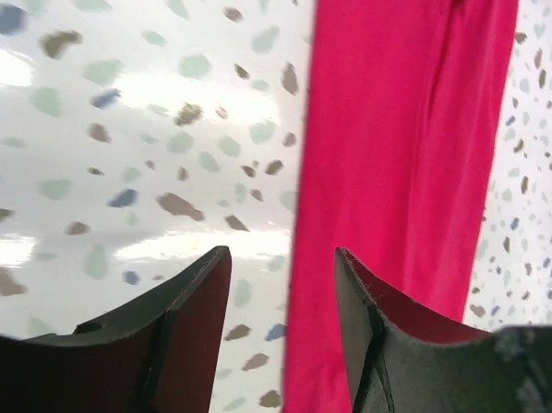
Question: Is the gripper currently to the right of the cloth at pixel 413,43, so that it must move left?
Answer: nope

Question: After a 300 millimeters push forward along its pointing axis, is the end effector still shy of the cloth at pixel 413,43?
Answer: nope

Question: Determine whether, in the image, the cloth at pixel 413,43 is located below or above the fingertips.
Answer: above

